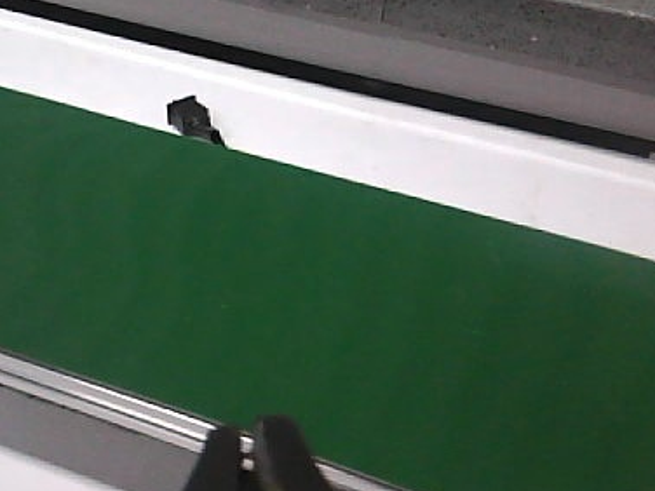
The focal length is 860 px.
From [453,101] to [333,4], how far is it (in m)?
0.103

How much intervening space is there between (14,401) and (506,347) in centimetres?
19.4

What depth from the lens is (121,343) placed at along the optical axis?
0.320 m

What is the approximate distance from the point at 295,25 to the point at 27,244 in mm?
276

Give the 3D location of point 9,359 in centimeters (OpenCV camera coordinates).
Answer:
(-11.9, 4.3, 31.2)

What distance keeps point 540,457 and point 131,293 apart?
164 millimetres

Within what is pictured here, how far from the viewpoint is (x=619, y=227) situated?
1.663 ft

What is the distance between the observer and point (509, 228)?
38.8 cm

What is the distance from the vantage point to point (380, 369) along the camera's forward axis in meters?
0.325

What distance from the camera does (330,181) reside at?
39.9 cm

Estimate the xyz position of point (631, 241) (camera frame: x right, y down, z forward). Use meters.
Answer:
(0.168, -0.002, 0.499)

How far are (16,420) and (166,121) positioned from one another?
9.83 inches

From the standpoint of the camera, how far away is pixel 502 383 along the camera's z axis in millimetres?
327

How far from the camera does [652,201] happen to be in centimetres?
52.7

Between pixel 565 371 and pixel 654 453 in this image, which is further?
pixel 565 371

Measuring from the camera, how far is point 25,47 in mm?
583

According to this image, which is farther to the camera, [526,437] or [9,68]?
[9,68]

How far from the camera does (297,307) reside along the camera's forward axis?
34.3 centimetres

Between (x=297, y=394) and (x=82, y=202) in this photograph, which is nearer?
(x=297, y=394)

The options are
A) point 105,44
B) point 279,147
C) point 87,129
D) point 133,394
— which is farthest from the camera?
point 105,44

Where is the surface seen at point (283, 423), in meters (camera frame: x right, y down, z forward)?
(-0.006, 0.023, 0.113)

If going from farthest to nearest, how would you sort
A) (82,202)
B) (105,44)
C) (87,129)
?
(105,44) → (87,129) → (82,202)

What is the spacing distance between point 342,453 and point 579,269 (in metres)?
0.141
